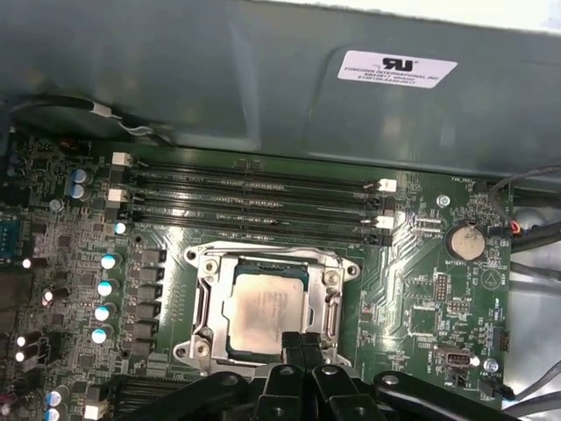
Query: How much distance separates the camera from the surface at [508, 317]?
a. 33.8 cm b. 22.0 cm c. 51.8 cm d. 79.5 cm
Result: b.
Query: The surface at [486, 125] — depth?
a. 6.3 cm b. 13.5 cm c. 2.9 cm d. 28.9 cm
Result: b.
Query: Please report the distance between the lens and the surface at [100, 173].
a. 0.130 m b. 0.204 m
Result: b.
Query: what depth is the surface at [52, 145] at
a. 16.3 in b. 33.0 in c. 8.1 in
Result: c.
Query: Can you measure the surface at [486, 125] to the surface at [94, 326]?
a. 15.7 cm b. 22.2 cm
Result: b.
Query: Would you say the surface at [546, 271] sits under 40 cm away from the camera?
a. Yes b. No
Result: a.
